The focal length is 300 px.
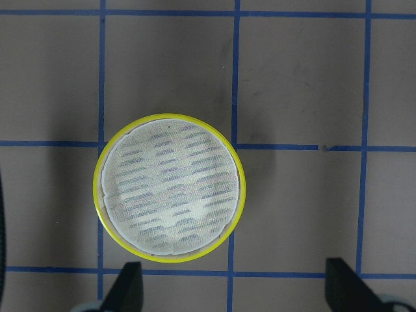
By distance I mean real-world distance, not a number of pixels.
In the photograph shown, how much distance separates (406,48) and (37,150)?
2.298 ft

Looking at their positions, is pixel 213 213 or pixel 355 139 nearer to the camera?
pixel 213 213

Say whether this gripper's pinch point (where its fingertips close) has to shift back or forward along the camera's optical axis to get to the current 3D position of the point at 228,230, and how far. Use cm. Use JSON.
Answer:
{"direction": "forward", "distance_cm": 29.4}

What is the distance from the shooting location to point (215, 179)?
18.47 inches

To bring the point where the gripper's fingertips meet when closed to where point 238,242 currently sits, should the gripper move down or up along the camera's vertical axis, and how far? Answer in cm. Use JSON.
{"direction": "down", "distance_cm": 10.6}

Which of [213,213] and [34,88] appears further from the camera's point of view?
[34,88]

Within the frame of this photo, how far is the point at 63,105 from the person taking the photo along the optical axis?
21.68 inches

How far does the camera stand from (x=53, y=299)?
570 millimetres

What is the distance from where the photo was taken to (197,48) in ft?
1.786

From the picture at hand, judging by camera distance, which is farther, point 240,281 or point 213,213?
point 240,281

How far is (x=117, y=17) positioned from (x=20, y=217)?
1.350 feet

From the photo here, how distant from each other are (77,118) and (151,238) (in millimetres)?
263

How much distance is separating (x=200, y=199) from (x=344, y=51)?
0.373 metres

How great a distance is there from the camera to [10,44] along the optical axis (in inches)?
21.46

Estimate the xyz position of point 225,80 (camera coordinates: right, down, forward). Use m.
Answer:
(0.025, -0.134, 0.547)

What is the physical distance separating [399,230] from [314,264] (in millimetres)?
170

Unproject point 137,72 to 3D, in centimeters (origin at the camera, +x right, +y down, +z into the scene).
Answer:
(-13.6, -14.9, 54.7)

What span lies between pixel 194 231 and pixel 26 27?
47.6 centimetres

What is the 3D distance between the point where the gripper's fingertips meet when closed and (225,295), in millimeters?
458

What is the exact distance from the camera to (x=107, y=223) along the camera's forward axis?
44.4 cm

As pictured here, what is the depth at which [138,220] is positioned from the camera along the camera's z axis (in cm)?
47.2

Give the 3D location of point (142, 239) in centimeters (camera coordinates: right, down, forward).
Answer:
(-10.9, 13.4, 47.1)

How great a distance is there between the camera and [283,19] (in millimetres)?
541

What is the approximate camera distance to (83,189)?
55.8cm

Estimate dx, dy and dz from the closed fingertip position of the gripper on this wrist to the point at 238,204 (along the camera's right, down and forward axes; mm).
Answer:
(31, 17, 302)
